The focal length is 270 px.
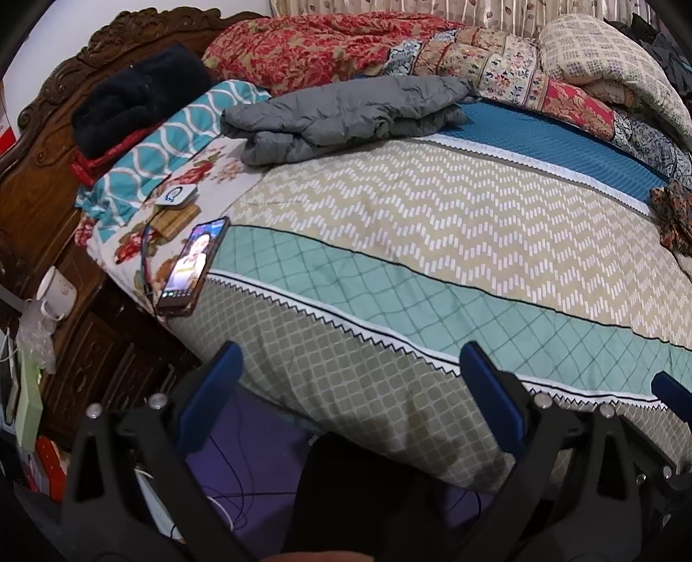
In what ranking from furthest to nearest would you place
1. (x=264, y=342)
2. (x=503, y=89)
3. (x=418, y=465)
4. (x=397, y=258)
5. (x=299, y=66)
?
1. (x=299, y=66)
2. (x=503, y=89)
3. (x=397, y=258)
4. (x=264, y=342)
5. (x=418, y=465)

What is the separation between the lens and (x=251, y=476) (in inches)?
26.80

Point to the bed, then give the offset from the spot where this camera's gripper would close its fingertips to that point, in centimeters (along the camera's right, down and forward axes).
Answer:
(433,225), offset (10.2, -9.4, 18.2)

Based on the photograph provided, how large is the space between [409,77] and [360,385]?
565 mm

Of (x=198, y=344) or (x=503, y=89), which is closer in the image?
(x=198, y=344)

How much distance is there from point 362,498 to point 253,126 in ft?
1.870

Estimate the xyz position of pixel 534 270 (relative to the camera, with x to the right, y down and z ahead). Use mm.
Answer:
(212, -4, 255)

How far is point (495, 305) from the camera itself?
0.238 metres

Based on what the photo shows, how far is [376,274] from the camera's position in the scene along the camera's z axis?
27.7 centimetres

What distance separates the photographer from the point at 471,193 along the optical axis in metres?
0.340

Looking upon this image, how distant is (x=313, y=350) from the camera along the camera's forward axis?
22.9cm

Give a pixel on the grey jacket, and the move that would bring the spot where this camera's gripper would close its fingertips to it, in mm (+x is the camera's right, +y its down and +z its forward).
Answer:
(346, 115), offset (-5, -299, 258)

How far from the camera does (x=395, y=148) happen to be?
0.417m

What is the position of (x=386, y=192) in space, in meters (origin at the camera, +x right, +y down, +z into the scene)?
(0.049, -0.110, 0.345)

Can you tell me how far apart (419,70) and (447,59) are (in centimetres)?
9.1

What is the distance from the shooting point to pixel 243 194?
0.405m

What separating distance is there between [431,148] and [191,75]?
712mm

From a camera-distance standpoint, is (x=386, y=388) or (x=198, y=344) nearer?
(x=386, y=388)

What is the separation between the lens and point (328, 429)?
0.683 ft
